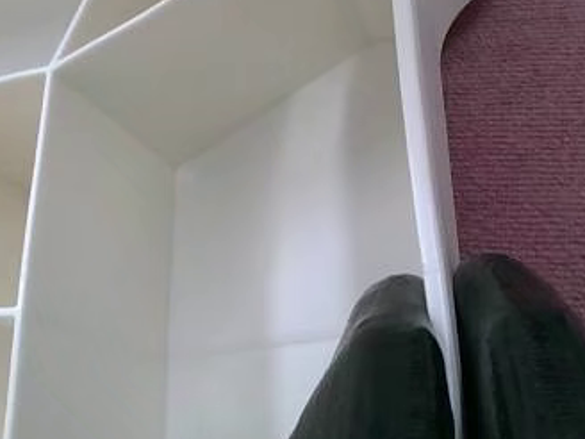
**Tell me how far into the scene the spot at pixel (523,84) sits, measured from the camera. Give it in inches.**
Estimated at 5.0 in.

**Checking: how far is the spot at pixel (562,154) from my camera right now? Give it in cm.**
Roughly 12.1 cm from the viewpoint.

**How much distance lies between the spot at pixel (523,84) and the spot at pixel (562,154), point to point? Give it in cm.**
Around 1.6 cm.

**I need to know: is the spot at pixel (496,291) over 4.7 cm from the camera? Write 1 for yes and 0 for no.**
1

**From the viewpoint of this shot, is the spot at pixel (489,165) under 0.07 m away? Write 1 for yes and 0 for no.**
0

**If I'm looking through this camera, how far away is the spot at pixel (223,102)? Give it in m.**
I'd say 0.150 m.

